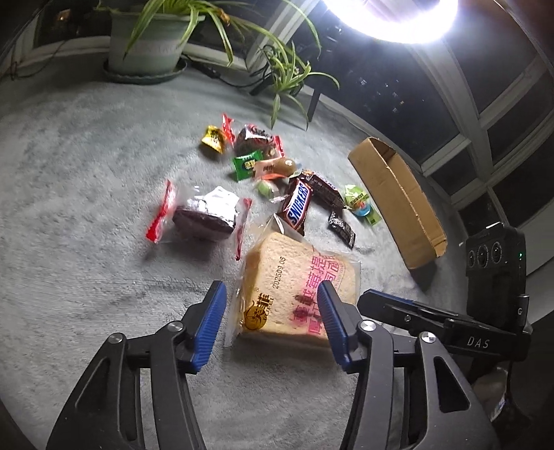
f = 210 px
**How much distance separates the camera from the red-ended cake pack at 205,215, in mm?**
It's about 145 mm away.

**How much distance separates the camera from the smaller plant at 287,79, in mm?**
It's about 277 mm away.

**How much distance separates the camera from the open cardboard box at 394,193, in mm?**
It's about 319 mm away.

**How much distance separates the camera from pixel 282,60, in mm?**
It's about 250 mm away.

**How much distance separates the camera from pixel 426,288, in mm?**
It's about 336 mm away.

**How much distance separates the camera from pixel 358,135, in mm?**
It's about 525 mm away.

